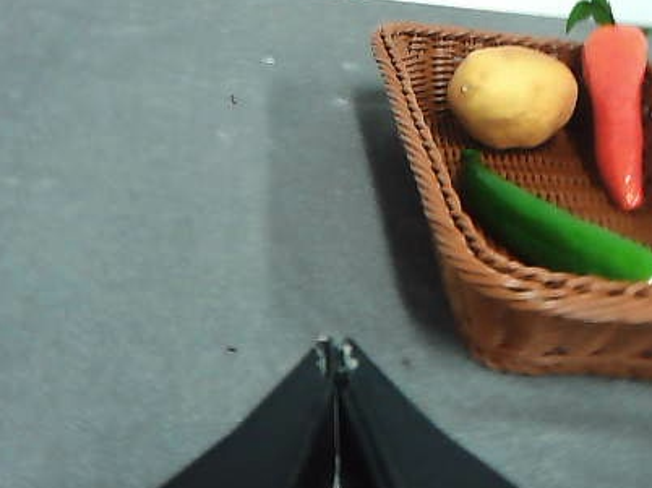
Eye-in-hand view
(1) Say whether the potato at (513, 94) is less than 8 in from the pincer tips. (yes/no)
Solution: no
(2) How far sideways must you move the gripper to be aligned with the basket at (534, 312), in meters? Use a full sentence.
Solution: To be in line with the basket at (534, 312), the fingertips should slide 0.070 m right.
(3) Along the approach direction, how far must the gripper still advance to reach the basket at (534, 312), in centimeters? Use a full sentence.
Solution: Moving straight along its axis, the tool tip reaches the level of the basket at (534, 312) after 11.6 cm.
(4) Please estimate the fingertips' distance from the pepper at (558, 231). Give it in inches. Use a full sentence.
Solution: The pepper at (558, 231) is located 9.2 in from the end effector's fingertips.
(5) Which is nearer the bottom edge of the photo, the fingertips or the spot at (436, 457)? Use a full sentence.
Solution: The spot at (436, 457) is nearer the bottom of the photo than the fingertips.
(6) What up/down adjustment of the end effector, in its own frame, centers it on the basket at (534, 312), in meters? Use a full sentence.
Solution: The TCP, moving up or down in the tool frame to center on the basket at (534, 312), needs to go 0.051 m down.
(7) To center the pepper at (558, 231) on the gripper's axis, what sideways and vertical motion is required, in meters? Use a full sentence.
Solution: The alignment correction needed for the pepper at (558, 231) in the gripper frame is 0.103 m right and 0.055 m down.
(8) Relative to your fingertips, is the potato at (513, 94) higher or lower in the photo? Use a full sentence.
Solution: The potato at (513, 94) is higher in the photo.
